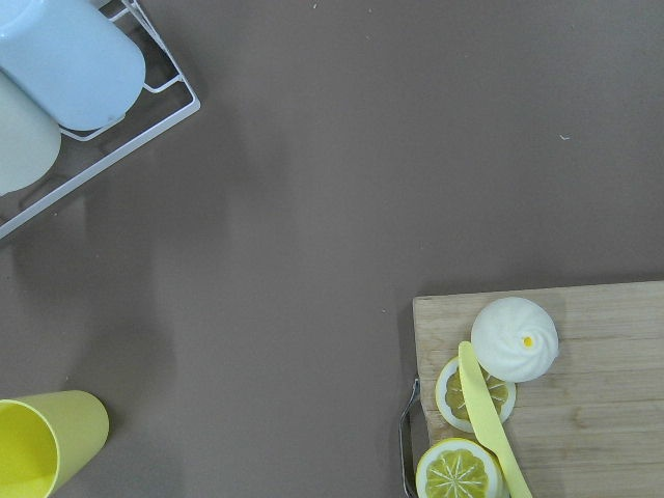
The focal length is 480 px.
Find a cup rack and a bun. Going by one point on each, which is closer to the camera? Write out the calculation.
Cup rack: at (135, 141), depth ≈ 40.5 cm
Bun: at (515, 338), depth ≈ 32.3 cm
Depths: 32.3 < 40.5
Closer to the camera: bun
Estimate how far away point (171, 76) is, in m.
0.410
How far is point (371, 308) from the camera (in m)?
0.384
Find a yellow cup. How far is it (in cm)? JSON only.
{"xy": [42, 445], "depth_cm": 37.5}
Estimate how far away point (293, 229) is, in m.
0.394
